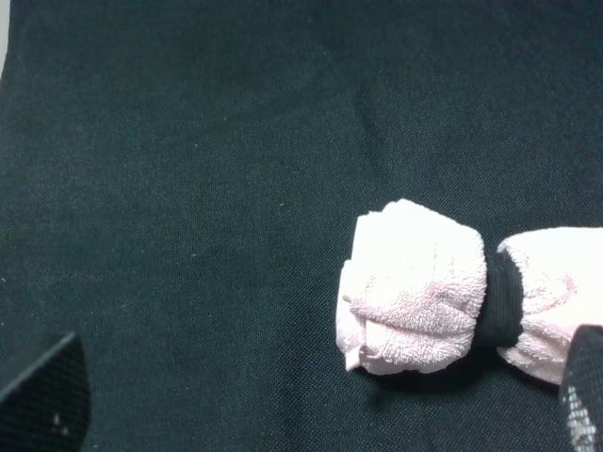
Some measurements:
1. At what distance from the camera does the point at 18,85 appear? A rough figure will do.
About 49 cm
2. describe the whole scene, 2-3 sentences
A rolled, pale pink terry towel with a black band around its middle lies on a dark, plain fabric surface. It sits at the right and runs out of the frame. Dark gripper fingers with a speckled texture show at the bottom left and bottom right corners.
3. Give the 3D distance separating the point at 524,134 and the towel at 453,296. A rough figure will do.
About 21 cm
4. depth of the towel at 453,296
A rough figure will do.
About 31 cm
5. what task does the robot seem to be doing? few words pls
Probably picking up or handling a rolled towel
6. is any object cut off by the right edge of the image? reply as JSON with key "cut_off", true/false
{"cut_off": true}
